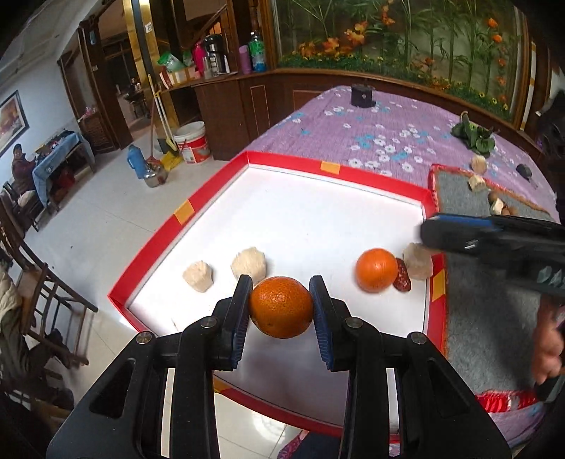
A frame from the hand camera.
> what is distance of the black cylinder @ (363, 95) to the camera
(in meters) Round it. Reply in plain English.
The estimated depth of the black cylinder @ (363, 95) from the camera is 0.47 meters.
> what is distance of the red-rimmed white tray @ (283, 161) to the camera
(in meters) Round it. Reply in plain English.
The estimated depth of the red-rimmed white tray @ (283, 161) from the camera is 0.29 meters.
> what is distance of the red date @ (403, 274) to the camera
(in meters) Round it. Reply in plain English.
The estimated depth of the red date @ (403, 274) from the camera is 0.16 meters.
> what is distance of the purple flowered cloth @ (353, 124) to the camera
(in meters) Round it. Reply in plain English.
The estimated depth of the purple flowered cloth @ (353, 124) from the camera is 0.42 meters.
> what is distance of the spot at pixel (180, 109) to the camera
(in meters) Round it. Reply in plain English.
The estimated depth of the spot at pixel (180, 109) from the camera is 1.70 meters.
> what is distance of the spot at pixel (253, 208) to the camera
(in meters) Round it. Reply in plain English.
The estimated depth of the spot at pixel (253, 208) from the camera is 0.25 meters.
